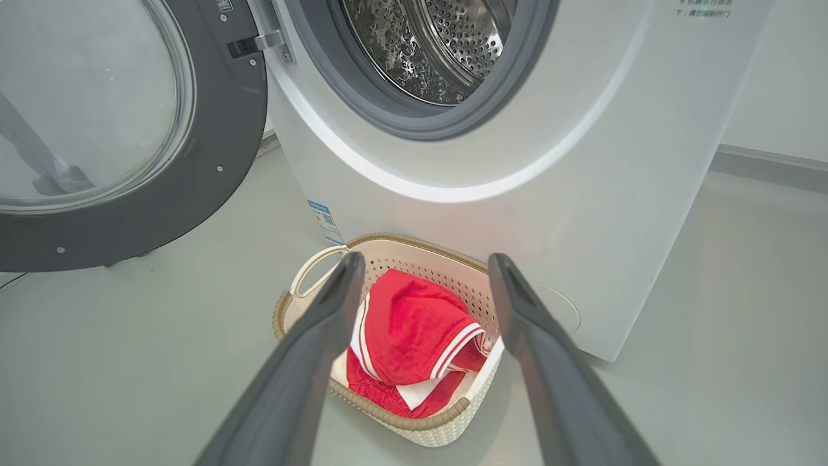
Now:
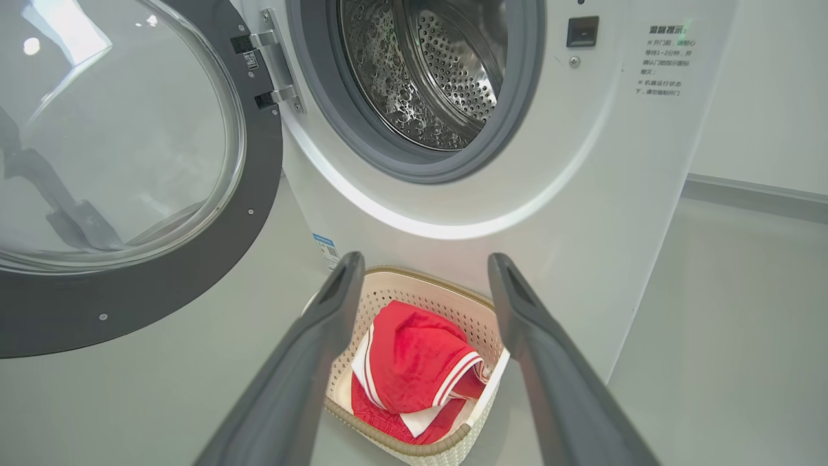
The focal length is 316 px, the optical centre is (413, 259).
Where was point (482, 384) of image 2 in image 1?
[483, 357]
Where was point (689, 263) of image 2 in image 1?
[705, 236]
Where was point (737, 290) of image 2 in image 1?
[755, 264]
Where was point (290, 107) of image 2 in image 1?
[278, 56]
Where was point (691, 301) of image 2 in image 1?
[706, 275]
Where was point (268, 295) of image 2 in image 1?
[265, 265]
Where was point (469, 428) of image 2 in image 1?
[469, 402]
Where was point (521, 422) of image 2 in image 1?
[521, 396]
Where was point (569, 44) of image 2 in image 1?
out of view
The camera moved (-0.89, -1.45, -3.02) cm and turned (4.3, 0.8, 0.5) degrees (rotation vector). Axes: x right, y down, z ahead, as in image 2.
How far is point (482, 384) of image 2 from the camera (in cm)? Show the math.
In image 1: (483, 357)
Lens distortion: small
With the camera's turn undone = (483, 357) rotated by (-4.3, -0.8, -0.5) degrees = (481, 383)
Shift in x = 481 - 482 = -1 px, too small to triangulate
Depth ≈ 46.1 cm
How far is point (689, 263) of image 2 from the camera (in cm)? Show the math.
In image 1: (705, 236)
Lens distortion: too large to triangulate
Depth ≈ 65.6 cm
